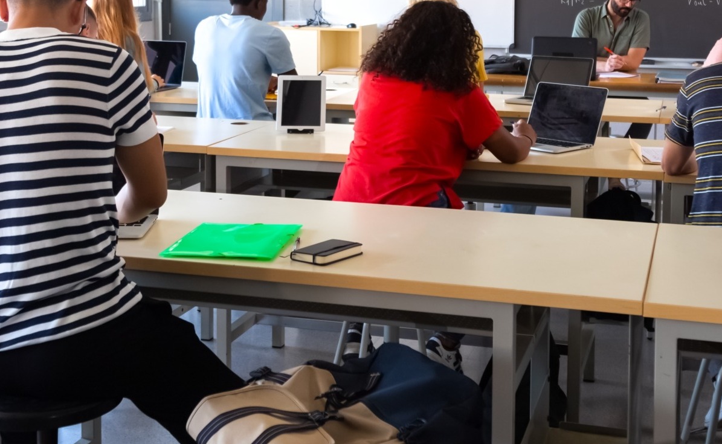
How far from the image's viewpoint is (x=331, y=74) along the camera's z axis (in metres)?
6.05

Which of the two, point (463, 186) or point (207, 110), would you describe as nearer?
point (463, 186)

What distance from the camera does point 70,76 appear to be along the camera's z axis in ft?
5.60

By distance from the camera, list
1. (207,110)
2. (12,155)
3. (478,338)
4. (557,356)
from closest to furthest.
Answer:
1. (12,155)
2. (557,356)
3. (478,338)
4. (207,110)

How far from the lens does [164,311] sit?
1886 mm

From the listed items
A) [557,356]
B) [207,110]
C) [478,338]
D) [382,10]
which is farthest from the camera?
[382,10]

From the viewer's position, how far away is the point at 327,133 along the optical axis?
3810 mm

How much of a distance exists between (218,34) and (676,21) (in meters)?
3.75

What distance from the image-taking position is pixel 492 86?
547cm

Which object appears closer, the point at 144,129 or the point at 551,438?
the point at 144,129

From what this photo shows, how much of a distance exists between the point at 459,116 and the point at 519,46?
4515 millimetres

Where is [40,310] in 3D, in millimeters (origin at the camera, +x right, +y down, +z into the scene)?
(-524, 145, 1714)

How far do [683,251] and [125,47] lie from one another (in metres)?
2.95

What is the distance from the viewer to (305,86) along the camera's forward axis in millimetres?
3810

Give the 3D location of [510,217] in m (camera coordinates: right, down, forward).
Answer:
(0.35, -0.01, 2.38)

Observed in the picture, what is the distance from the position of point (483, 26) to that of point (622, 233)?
203 inches

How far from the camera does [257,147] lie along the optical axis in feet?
11.3

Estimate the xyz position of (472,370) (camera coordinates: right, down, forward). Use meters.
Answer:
(0.38, 0.51, 3.52)

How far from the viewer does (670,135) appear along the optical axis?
9.00ft

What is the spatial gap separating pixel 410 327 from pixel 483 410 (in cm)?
46

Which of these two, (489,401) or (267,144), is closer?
(489,401)

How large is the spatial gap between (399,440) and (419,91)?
58.1 inches

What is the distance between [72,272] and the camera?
1.73m
